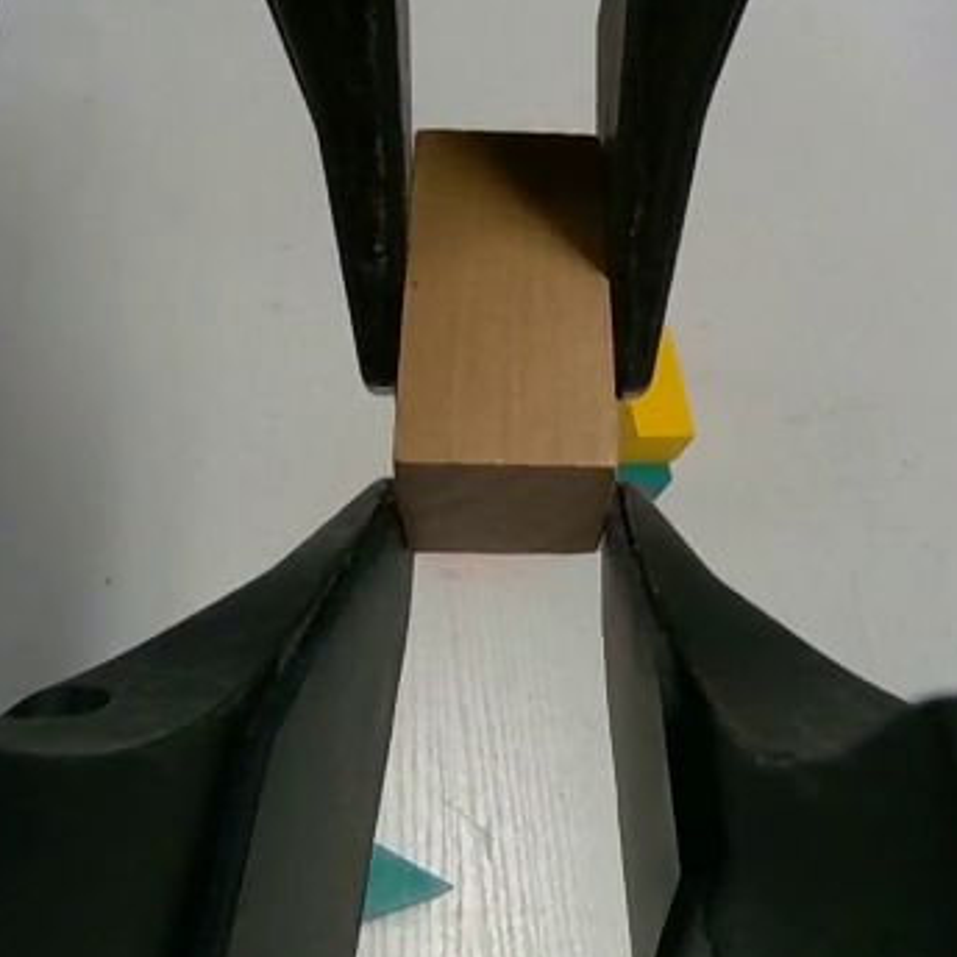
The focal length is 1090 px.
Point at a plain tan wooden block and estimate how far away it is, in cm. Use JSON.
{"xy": [504, 376], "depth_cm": 12.5}
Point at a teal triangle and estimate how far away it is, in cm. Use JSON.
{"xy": [399, 883], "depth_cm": 35.9}
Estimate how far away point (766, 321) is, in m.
0.56
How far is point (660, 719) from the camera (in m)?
0.08
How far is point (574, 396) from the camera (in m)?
0.12
